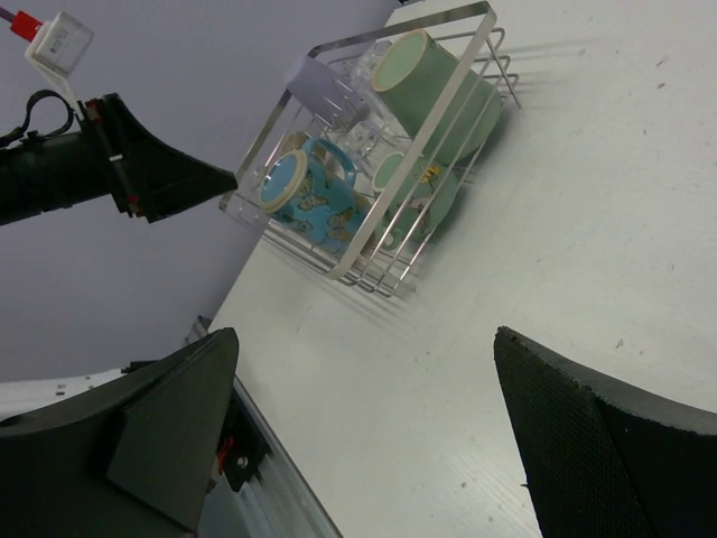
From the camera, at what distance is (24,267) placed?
676 mm

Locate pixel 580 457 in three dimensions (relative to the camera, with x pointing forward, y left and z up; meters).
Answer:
(0.088, -0.043, -0.037)

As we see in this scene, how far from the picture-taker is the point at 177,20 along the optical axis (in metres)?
0.674

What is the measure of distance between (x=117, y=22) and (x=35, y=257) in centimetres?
37.5

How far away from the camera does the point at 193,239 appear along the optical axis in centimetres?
79.7

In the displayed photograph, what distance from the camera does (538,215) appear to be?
1.303 feet

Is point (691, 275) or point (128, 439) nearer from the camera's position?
point (128, 439)

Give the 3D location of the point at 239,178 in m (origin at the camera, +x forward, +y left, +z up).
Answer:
(0.686, 0.200, 0.151)

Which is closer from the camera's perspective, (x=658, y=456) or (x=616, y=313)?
(x=658, y=456)

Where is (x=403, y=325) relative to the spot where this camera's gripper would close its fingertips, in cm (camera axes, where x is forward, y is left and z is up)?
(30.8, -3.9, -3.3)

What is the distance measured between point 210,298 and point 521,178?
63.5cm

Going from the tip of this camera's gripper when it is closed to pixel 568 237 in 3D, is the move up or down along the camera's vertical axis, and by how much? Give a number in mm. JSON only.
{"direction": "up", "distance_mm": 50}

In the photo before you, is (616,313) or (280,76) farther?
(280,76)

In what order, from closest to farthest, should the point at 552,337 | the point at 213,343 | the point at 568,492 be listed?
the point at 568,492
the point at 213,343
the point at 552,337

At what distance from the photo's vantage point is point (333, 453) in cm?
45.3

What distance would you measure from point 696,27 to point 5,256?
89.1cm

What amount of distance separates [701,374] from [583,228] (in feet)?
0.460

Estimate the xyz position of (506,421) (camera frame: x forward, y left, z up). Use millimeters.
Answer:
(339, -108, -113)

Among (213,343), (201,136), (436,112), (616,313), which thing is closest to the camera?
(213,343)

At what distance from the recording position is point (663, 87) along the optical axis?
1.185ft

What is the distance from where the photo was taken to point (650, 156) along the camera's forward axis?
345 millimetres

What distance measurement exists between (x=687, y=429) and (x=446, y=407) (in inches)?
13.19

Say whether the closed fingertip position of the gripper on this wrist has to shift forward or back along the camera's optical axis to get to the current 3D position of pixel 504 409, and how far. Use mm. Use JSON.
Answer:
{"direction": "forward", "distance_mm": 195}

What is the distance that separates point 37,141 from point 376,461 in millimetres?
392

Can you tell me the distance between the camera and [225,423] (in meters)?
0.572

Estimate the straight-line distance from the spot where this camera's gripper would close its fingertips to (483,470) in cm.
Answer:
24.6

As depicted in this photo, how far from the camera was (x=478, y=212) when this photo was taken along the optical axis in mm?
448
